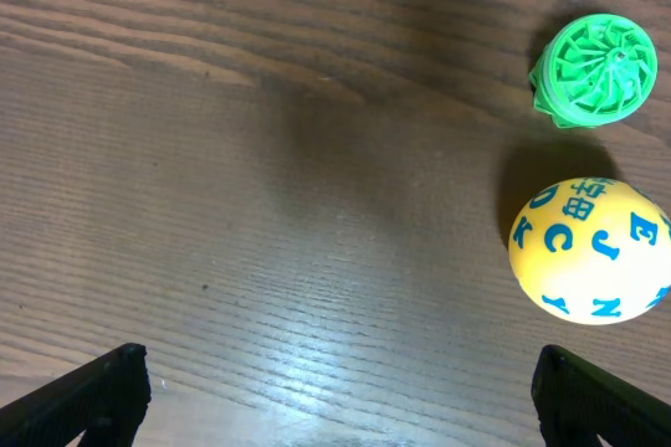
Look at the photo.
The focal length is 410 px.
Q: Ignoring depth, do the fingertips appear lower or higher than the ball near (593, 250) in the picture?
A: Lower
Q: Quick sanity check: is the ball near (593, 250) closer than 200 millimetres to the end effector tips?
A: Yes
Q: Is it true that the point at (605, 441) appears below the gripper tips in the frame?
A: Yes
